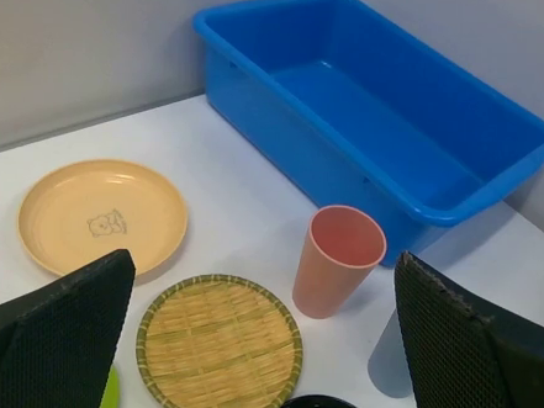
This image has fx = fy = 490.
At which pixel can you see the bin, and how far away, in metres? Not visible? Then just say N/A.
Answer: (391, 109), 0.936 meters
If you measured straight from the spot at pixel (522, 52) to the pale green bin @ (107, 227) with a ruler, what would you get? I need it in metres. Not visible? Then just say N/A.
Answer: N/A
